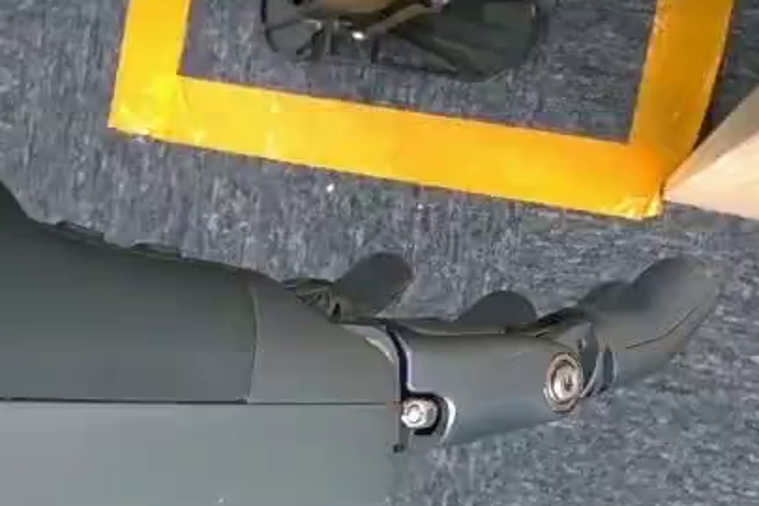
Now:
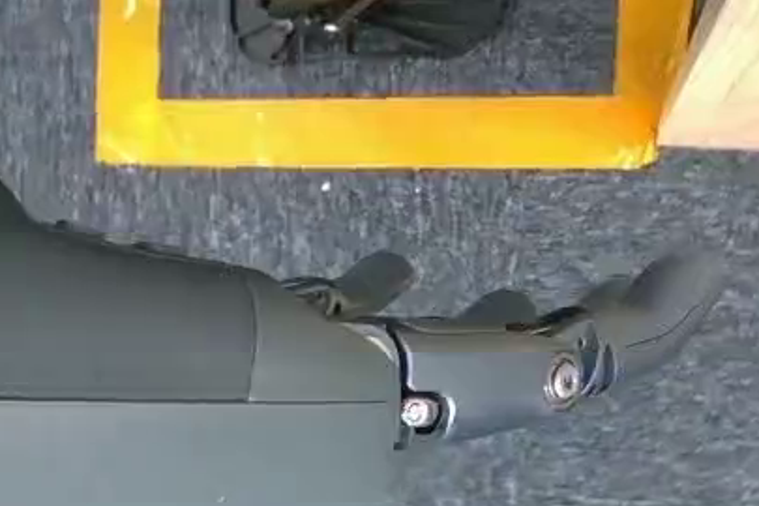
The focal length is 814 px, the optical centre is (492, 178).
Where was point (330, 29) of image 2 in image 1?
[357, 36]
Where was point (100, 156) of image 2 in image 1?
[113, 122]
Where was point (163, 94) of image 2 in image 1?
[184, 70]
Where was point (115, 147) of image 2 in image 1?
[129, 115]
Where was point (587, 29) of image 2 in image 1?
[611, 73]
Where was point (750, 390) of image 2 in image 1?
[716, 456]
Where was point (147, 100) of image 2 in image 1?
[166, 73]
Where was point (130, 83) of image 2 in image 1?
[152, 54]
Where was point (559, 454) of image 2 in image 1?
[520, 488]
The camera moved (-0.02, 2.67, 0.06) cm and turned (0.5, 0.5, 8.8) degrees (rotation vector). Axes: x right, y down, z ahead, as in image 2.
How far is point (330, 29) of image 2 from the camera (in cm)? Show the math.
Same point in image 1: (357, 36)
Lens distortion: small
With the camera's turn undone = (357, 36) rotated by (-0.5, -0.5, -8.8) degrees = (330, 66)
Parallax in y = 66 - 29 = 37 px
Pixels from centre = 66 - 178 = -112 px
Depth = (focal length × move down - pixels from centre × move ahead) / parallax = (814 × 2.67 - (-112) × 0.06) / 37 = (2173.38 - (-6.72)) / 37 = 2180.1 / 37 = 58.9 cm
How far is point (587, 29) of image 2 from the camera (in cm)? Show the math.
Same point in image 1: (611, 73)
Lens distortion: small
With the camera's turn undone = (611, 73) rotated by (-0.5, -0.5, -8.8) degrees = (587, 64)
Parallax in y = 64 - 29 = 35 px
Pixels from centre = 64 - 178 = -114 px
Depth = (focal length × move down - pixels from centre × move ahead) / parallax = (814 × 2.67 - (-114) × 0.06) / 35 = (2173.38 - (-6.84)) / 35 = 2180.22 / 35 = 62.3 cm
